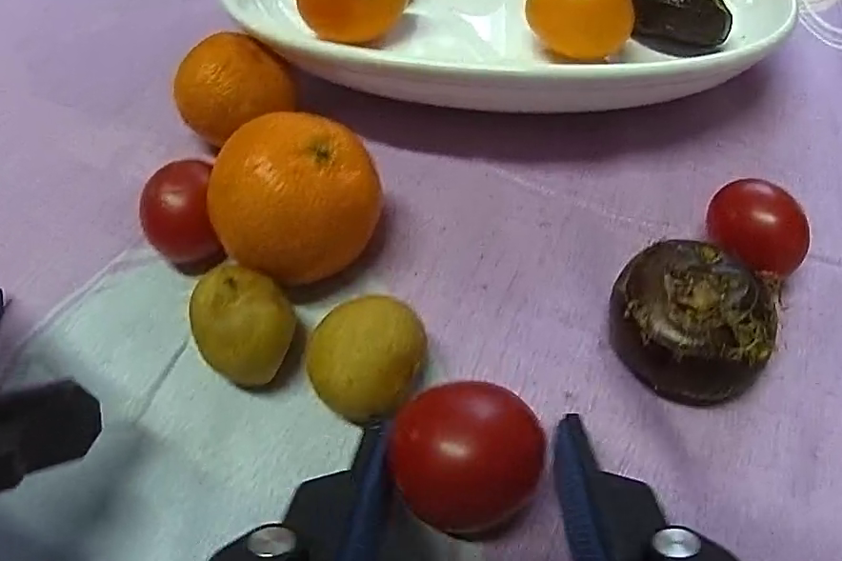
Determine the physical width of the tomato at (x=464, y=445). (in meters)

0.030 metres

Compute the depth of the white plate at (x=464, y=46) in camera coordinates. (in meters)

0.213 metres

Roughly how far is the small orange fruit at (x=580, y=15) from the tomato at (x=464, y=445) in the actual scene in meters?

0.152 metres

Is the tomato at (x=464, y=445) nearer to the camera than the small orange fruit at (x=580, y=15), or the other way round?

The tomato

